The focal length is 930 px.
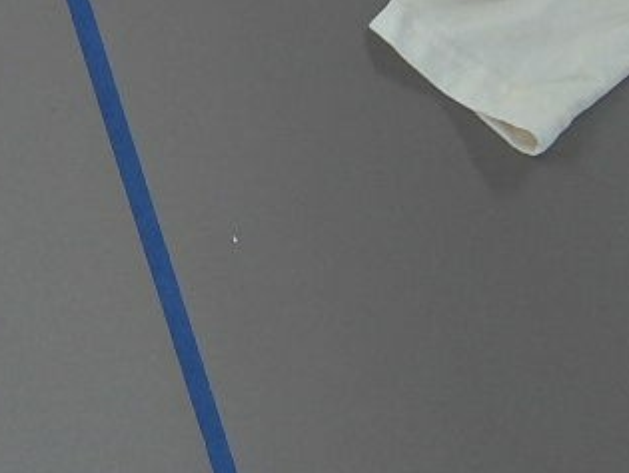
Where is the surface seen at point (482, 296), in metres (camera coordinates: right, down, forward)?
(0.074, 0.026, 0.424)

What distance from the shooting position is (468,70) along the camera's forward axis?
1.348ft

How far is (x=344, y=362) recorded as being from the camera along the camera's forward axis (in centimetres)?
42.1

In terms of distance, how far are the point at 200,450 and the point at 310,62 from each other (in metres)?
0.179

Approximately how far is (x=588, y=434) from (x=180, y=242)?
7.83 inches

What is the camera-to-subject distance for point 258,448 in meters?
0.421

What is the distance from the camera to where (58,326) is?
410 mm

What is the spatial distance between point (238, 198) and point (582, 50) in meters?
0.164

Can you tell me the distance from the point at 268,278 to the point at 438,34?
131 millimetres

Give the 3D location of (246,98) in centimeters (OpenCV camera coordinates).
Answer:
(-3.0, -6.1, 41.1)

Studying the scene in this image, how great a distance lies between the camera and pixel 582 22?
1.355 ft

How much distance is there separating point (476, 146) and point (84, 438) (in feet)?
0.713

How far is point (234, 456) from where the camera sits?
0.420 m

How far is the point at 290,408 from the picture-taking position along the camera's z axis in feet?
1.380

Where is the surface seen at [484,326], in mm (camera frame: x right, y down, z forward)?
(75, 39, 425)

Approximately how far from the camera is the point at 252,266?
415 millimetres

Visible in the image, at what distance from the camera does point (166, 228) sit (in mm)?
411
